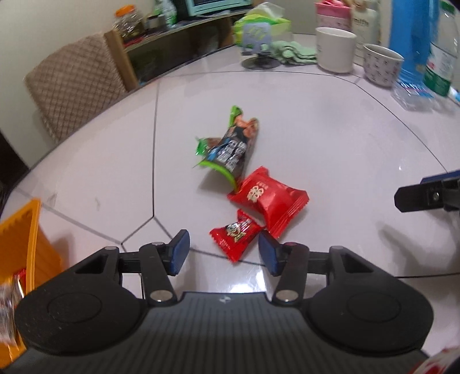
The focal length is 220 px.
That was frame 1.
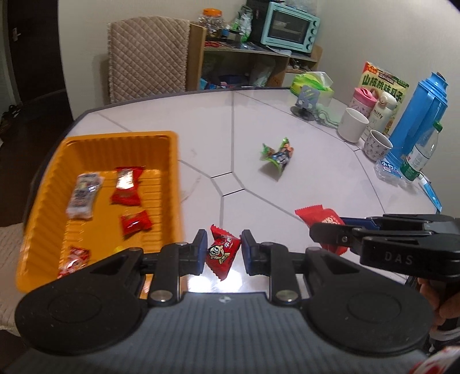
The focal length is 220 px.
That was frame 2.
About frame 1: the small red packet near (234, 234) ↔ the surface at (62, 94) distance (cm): 102
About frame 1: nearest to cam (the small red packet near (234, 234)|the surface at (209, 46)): small red packet near (234, 234)
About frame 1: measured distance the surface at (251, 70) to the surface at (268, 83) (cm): 8
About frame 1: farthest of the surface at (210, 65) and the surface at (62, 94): surface at (62, 94)
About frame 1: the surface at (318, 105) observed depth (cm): 29
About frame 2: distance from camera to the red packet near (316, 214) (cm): 20
